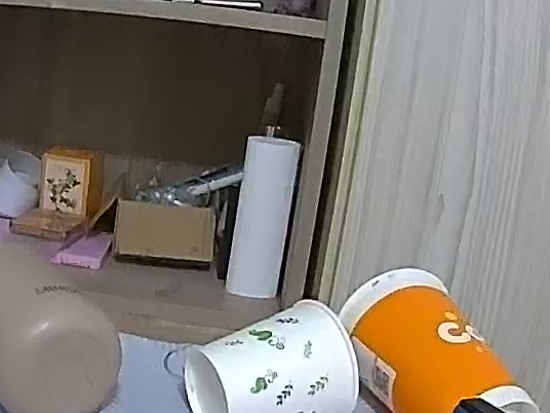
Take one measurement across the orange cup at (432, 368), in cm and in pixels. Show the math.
Actual size ≈ 7.0 cm
Endpoints: (386, 405), (478, 334)
Size in the image = √((478 − 386)² + (405 − 334)²) = 116 px
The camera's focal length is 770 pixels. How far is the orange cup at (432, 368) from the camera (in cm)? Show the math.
Distance from the camera = focal length × actual size ÷ size in the image = 770 × 7.0 ÷ 116 = 46.5 cm
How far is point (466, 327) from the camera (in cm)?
44.5
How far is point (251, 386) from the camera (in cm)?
39.8
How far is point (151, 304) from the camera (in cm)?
81.3
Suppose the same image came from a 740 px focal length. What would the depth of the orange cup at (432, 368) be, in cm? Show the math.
Distance from the camera = focal length × actual size ÷ size in the image = 740 × 7.0 ÷ 116 = 44.7 cm
